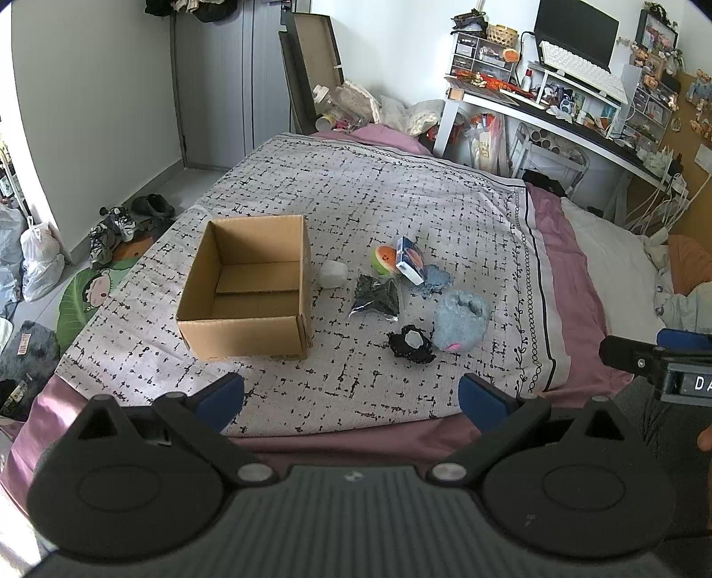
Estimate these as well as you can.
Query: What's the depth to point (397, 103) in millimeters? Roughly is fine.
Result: 1091 mm
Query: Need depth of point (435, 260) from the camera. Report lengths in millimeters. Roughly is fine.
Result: 567 mm
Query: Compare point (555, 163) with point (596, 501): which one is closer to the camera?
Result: Point (596, 501)
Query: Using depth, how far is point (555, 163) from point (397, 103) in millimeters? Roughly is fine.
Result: 719 mm
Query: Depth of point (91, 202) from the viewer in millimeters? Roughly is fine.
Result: 1110 mm
